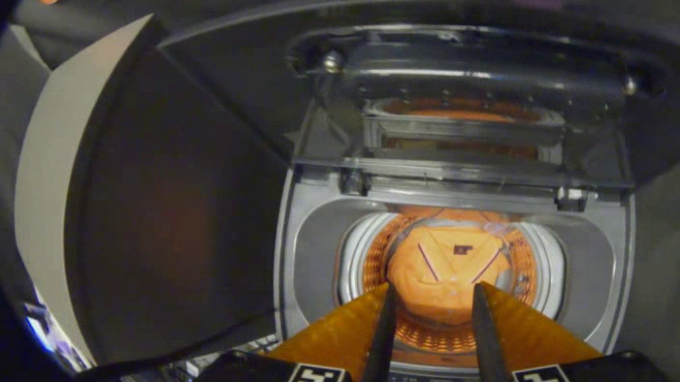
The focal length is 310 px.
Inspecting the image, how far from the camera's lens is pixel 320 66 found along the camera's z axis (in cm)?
15.8

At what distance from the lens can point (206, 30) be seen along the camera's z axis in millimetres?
146

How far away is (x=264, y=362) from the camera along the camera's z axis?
0.271 feet

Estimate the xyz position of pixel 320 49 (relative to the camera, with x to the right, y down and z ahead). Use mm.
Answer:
(-15, -81, 147)

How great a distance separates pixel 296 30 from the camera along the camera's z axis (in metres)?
0.14

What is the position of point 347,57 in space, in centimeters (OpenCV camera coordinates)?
(0.0, -7.7, 14.7)

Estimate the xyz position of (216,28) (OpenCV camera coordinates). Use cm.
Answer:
(-7.9, -9.7, 14.3)

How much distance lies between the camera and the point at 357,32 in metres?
0.13

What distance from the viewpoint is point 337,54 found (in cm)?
14.8

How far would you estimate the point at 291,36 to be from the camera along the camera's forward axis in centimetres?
14.1

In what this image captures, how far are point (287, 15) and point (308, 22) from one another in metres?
0.01

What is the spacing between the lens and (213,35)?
148 mm

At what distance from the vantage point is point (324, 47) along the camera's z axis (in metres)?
0.14
